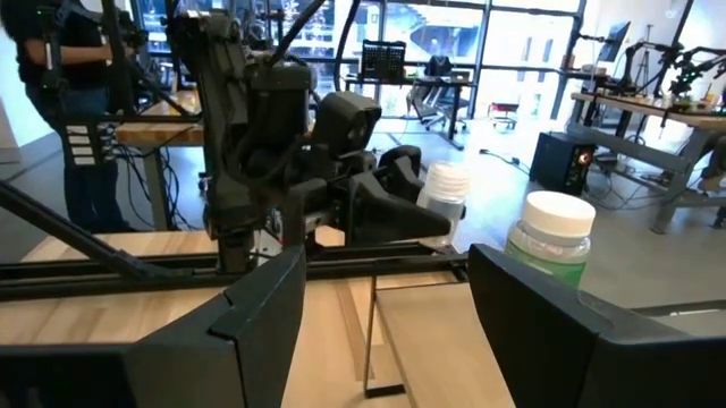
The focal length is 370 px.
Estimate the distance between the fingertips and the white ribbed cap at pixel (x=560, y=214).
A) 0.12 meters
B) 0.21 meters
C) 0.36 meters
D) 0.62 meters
B
